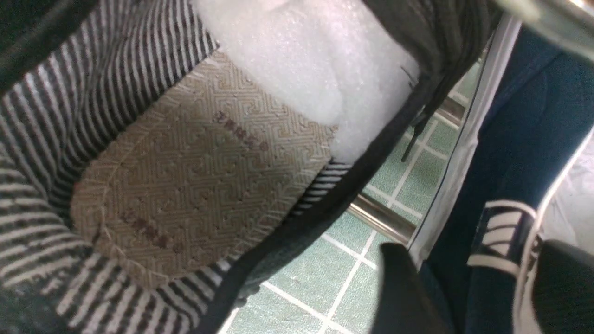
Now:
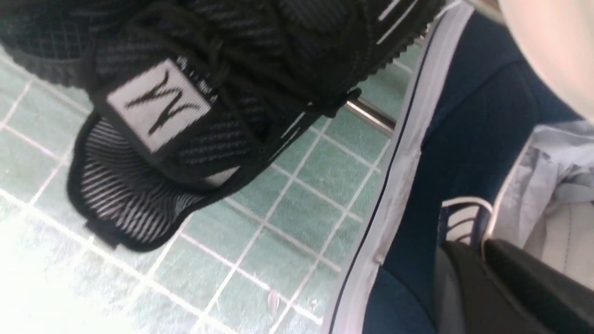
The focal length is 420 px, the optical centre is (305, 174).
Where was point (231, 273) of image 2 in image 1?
out of view
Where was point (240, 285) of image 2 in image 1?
out of view
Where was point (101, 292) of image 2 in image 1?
out of view
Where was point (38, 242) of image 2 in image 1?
out of view
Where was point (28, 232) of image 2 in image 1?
out of view
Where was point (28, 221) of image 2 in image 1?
out of view
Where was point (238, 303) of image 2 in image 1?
out of view
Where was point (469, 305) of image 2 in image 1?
on the gripper
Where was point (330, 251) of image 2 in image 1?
out of view
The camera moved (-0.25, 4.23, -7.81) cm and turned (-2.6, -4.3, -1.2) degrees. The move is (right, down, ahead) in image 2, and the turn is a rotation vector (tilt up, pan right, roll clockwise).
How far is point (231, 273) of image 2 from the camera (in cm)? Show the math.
Match in image 1: out of view, so can't triangulate
Depth by eye: about 30.6 cm
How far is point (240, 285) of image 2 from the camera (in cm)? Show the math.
Match in image 1: out of view, so can't triangulate
Depth by eye: about 30.6 cm
